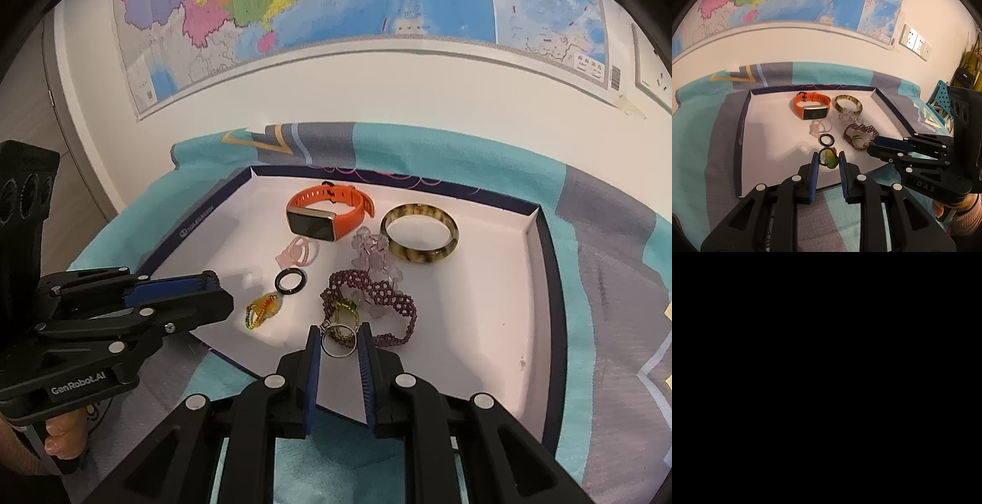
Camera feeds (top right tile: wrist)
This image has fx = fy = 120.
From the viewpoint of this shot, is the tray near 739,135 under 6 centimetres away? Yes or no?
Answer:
No
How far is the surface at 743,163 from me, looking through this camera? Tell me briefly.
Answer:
Its depth is about 11.0 centimetres.
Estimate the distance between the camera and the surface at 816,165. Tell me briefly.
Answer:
Roughly 10.0 centimetres.
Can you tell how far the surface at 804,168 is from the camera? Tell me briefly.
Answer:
Estimated at 9.4 centimetres.
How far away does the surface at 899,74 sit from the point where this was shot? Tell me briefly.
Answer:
About 40.0 centimetres from the camera.
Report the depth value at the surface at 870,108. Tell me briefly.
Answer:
Estimated at 26.3 centimetres.
